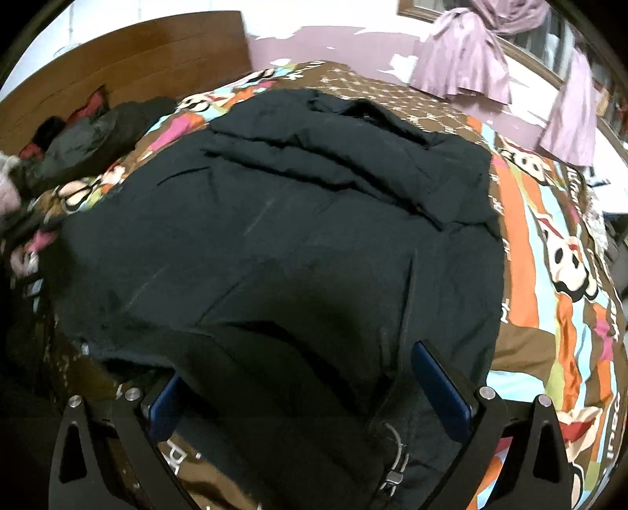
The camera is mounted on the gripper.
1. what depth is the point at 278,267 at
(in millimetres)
214 millimetres
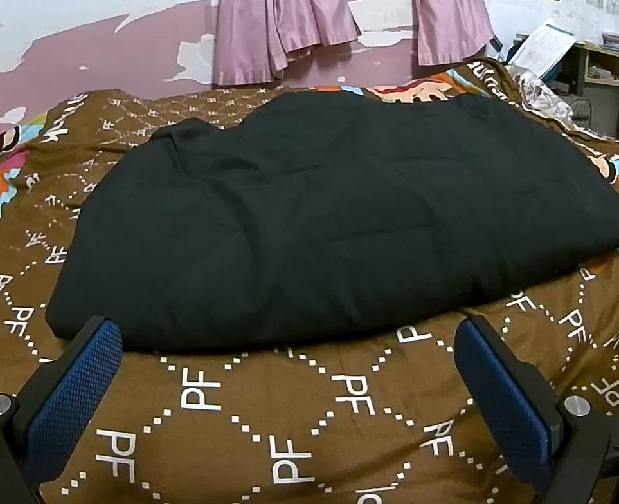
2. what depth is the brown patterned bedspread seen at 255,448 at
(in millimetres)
216 millimetres
